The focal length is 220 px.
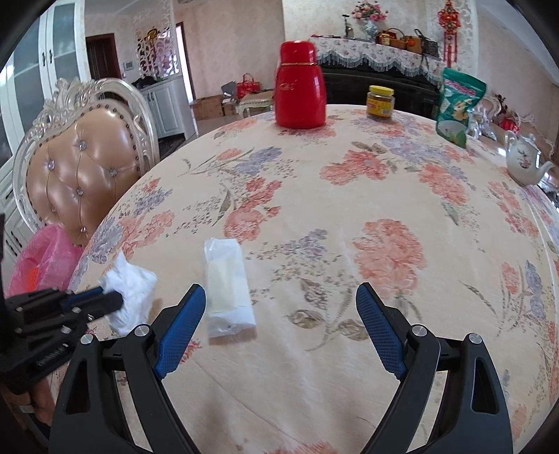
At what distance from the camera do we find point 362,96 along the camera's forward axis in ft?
5.766

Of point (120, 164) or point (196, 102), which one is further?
point (196, 102)

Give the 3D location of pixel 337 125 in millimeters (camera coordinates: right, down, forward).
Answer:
(151, -280, 512)

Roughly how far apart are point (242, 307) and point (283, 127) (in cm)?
47.4

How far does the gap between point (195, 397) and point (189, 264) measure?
5.70 inches

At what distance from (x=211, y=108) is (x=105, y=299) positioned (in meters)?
3.994

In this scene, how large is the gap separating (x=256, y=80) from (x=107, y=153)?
11.818 feet

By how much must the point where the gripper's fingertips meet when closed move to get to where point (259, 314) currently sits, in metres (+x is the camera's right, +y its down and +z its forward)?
(-0.020, 0.039, 0.054)

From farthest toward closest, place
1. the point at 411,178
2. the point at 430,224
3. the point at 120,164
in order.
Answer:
the point at 120,164 > the point at 411,178 > the point at 430,224

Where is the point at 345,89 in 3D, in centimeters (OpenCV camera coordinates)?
(64.0, -139.6, 172.9)

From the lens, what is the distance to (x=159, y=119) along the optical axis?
2454 millimetres

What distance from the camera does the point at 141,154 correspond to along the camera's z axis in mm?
460

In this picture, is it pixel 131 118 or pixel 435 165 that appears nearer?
pixel 435 165

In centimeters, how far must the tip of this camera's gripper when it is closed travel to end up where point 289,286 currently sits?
7.5

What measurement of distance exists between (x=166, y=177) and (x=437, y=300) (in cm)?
47.5

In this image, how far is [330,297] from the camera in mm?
191

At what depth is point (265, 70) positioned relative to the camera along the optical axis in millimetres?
2927

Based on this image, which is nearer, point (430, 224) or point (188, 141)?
point (430, 224)

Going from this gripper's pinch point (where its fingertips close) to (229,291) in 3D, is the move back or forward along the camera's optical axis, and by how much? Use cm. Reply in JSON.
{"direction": "forward", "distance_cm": 4.4}

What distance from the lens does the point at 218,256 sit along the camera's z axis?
197 mm

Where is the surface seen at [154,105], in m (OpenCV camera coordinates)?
(-1.781, -1.770, 2.280)

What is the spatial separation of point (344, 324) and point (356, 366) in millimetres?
41

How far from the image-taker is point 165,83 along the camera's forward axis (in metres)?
2.099

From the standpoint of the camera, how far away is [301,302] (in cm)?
18.9

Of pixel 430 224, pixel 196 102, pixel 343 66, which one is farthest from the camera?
pixel 196 102

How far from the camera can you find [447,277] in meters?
0.187

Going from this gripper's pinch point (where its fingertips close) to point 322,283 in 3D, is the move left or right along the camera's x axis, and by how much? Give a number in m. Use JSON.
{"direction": "right", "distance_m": 0.040}
